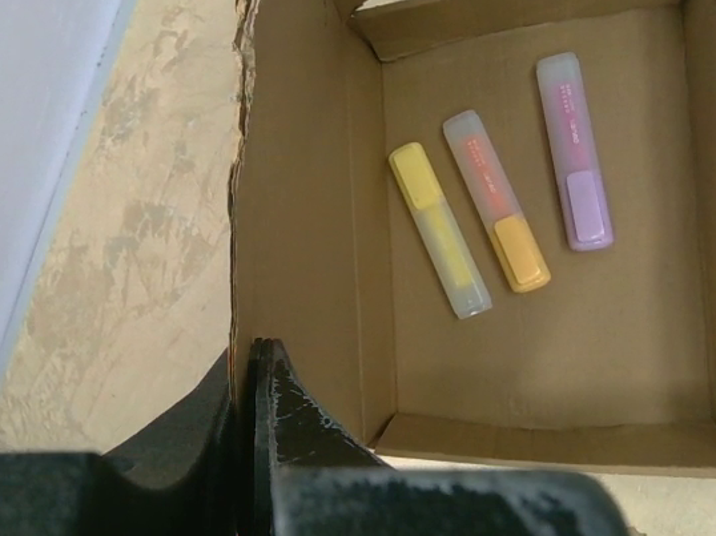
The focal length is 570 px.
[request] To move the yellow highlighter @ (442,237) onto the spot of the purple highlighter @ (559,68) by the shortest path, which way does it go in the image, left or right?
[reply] right
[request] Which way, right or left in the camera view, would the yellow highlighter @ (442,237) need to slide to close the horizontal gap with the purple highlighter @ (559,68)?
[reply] right
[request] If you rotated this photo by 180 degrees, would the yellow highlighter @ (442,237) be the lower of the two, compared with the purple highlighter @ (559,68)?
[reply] no
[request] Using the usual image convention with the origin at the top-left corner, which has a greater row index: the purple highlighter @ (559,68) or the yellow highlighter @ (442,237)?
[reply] the yellow highlighter
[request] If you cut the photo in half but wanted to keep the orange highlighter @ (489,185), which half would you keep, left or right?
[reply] right
